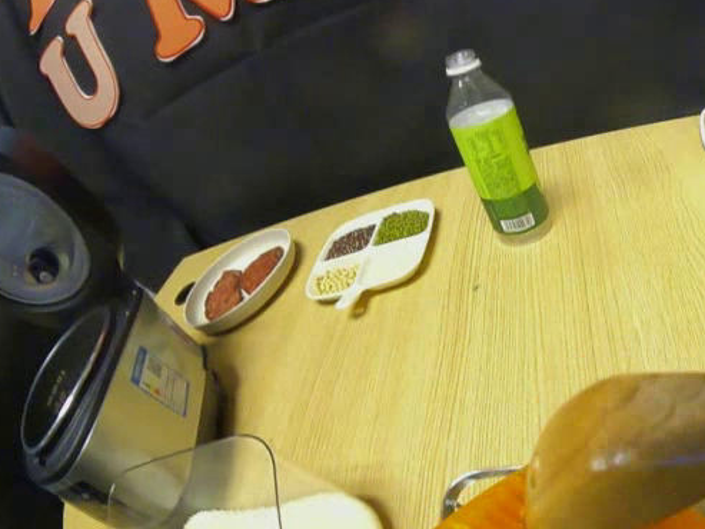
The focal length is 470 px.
[request] i need the depth for pixel (472, 468)
[reply] 26.4 centimetres
[request] distance camera pixel (431, 498)
[reply] 26.4 centimetres
[request] What's the depth of pixel (642, 130) in this frame?
[reply] 46.9 centimetres
[request] Which one is closer to the lens, pixel (562, 326) or pixel (319, 285), in this image?
[reply] pixel (562, 326)
[request] Depth estimate for pixel (419, 29), please.
[reply] 52.5 centimetres
[request] how far is pixel (431, 498) from pixel (419, 29) in real life
[reply] 57.7 centimetres
[request] How far is pixel (333, 278) from where the picture was taken?
[reply] 53.2 centimetres
